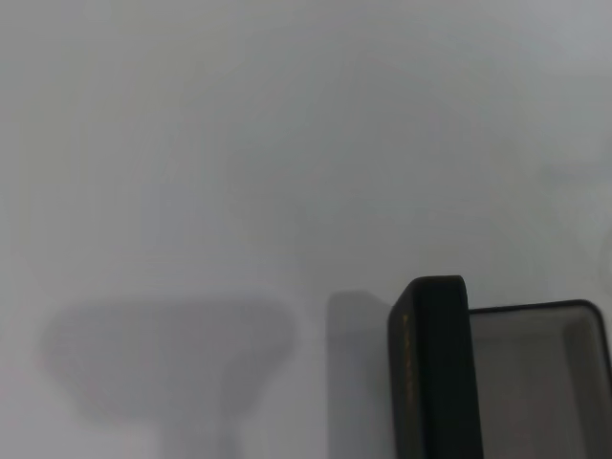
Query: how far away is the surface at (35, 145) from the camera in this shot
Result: around 63.2 centimetres
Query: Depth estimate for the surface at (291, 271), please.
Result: around 58.9 centimetres
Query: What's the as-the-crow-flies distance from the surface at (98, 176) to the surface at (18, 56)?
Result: around 17.8 centimetres
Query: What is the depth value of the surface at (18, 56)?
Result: around 66.2 centimetres
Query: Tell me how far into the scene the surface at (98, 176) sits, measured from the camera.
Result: around 62.0 centimetres
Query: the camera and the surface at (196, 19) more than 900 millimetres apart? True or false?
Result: false
